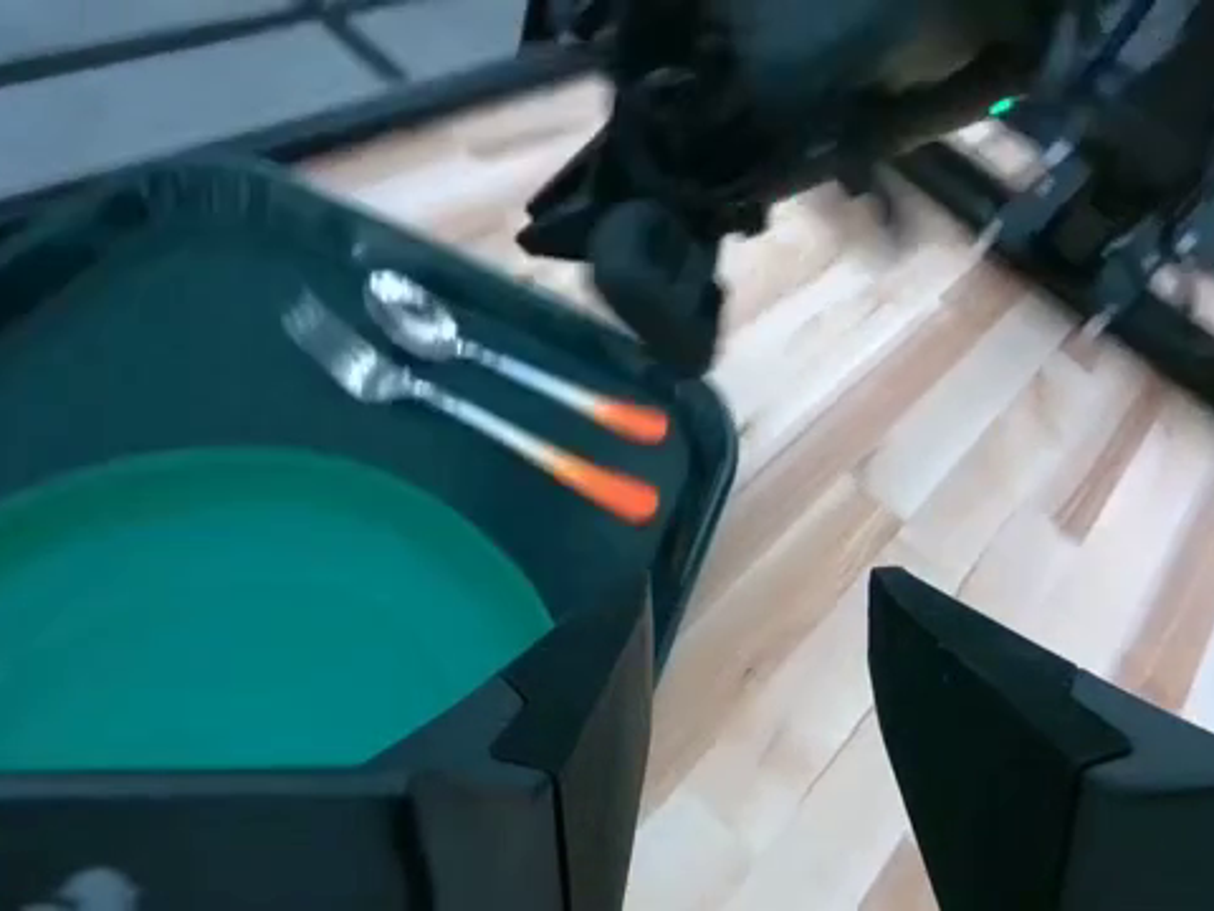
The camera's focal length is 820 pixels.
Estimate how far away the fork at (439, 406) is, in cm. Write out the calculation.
Actual size ≈ 21.2 cm
Opposite edges: (284, 319), (646, 522)
Size in the image = √((646 − 284)² + (522 − 319)²) = 415 px
Depth = focal length × actual size ÷ size in the image = 820 × 21.2 ÷ 415 = 41.9 cm
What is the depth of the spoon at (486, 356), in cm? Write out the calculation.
Actual size ≈ 17.0 cm
Opposite edges: (368, 294), (652, 444)
Size in the image = √((652 − 368)² + (444 − 294)²) = 321 px
Depth = focal length × actual size ÷ size in the image = 820 × 17.0 ÷ 321 = 43.4 cm
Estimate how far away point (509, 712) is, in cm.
6.7
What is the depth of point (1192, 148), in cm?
53.0
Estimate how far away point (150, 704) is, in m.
0.29
